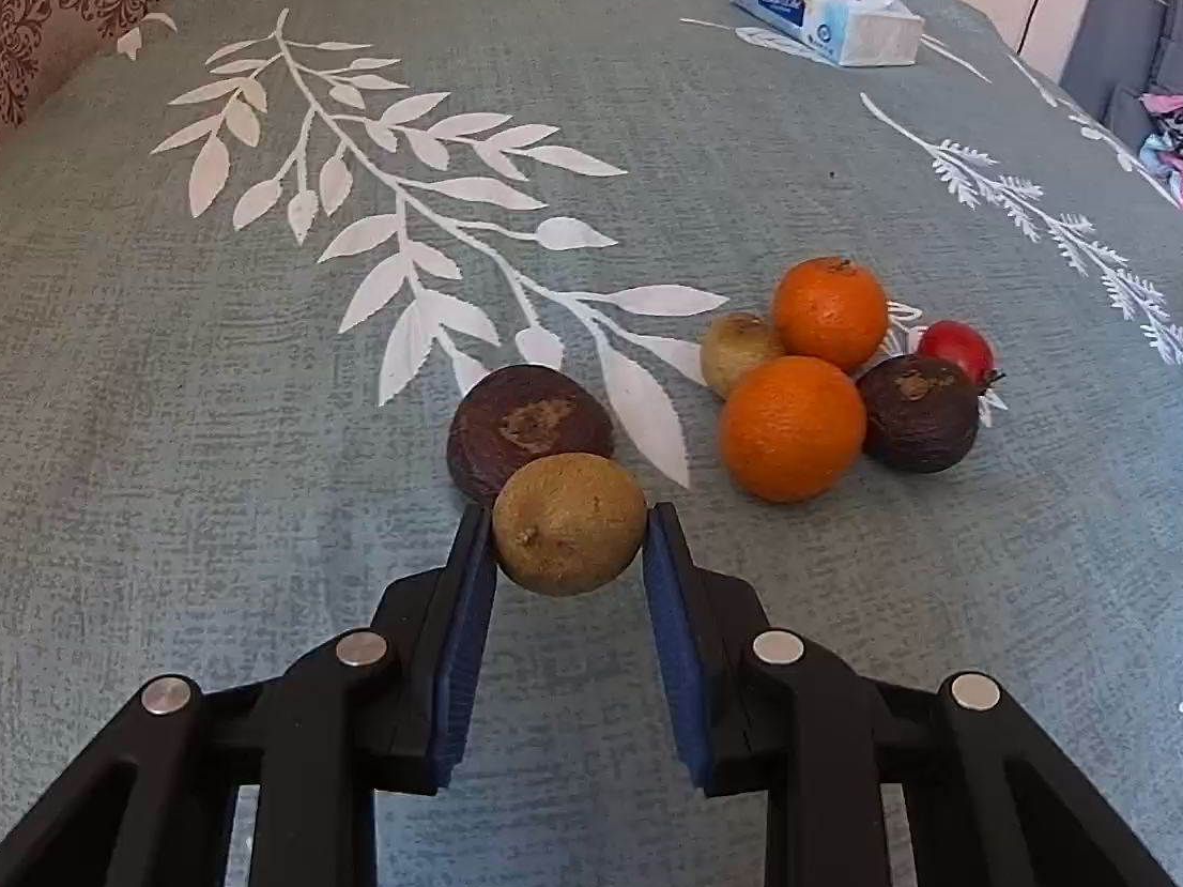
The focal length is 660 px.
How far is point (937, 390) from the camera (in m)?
0.174
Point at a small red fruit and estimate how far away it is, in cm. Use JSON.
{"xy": [958, 348], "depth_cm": 19.1}
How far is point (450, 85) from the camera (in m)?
0.306
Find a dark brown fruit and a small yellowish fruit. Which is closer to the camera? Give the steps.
Dark brown fruit: at (528, 431), depth ≈ 15.7 cm
Small yellowish fruit: at (739, 350), depth ≈ 18.3 cm
Comparison: 15.7 < 18.3
Closer: dark brown fruit
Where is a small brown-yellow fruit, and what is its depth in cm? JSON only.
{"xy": [568, 524], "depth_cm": 10.9}
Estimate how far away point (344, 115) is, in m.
0.281
